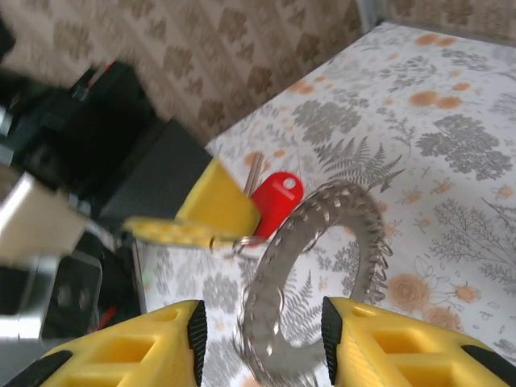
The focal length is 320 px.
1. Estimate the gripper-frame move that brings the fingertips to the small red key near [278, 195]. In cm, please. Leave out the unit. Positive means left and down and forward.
-1, +0, +8
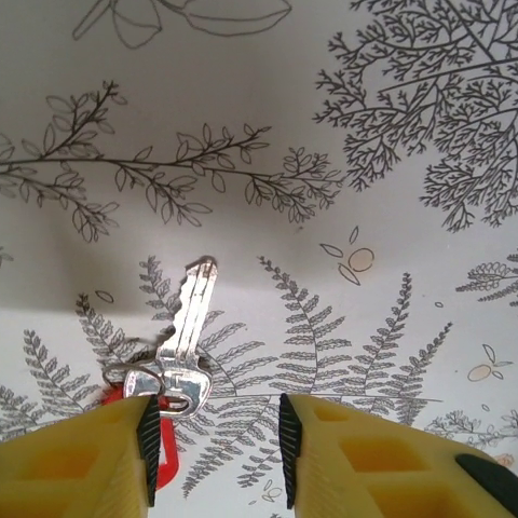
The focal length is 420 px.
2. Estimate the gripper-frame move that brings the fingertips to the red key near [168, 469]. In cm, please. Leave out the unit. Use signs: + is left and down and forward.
+2, +5, +3
